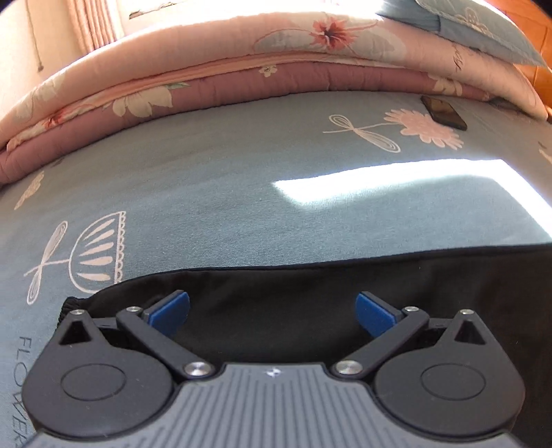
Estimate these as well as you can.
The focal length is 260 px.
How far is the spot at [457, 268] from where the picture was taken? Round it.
17 centimeters

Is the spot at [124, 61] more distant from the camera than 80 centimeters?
no

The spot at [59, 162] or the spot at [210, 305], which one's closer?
the spot at [210, 305]

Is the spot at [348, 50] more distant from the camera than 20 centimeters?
yes

